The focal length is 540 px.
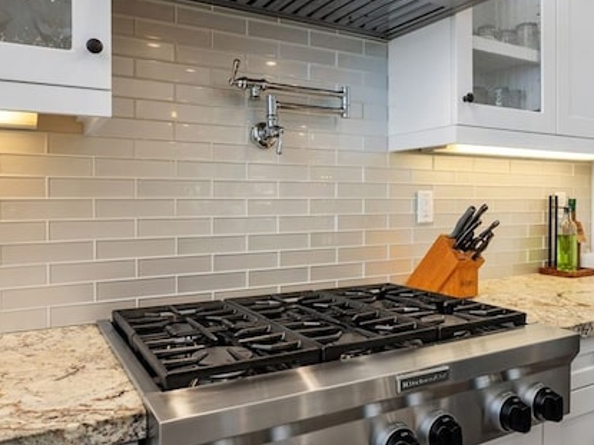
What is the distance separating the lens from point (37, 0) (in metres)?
1.04

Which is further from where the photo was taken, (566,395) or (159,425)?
(566,395)

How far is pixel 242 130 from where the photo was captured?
155 centimetres

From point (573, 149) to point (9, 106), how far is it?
1.62m

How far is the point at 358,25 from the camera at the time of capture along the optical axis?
1.65 meters

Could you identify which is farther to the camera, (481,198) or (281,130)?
(481,198)

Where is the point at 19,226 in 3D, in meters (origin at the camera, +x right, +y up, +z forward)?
(-0.64, -0.01, 1.31)

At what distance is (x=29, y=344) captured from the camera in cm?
123

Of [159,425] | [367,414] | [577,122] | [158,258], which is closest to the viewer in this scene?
[159,425]

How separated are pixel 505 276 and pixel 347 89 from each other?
38.2 inches

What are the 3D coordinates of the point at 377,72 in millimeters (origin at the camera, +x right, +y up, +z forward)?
(267, 499, 1759)

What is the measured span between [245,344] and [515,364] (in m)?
0.57

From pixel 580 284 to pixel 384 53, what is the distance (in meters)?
1.08

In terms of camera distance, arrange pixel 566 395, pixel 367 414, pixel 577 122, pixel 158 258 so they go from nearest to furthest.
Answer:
pixel 367 414 → pixel 566 395 → pixel 158 258 → pixel 577 122

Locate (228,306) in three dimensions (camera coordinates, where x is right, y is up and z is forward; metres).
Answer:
(-0.17, -0.21, 1.42)

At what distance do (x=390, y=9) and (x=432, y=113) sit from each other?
1.07ft

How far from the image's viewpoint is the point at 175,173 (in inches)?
58.0

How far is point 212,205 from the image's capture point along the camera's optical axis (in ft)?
5.01

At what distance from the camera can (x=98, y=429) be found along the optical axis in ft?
2.70

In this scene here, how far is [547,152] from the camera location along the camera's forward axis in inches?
69.3

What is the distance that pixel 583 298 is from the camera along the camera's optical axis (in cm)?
164

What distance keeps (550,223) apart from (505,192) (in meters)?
0.28

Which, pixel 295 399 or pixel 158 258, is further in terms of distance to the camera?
pixel 158 258
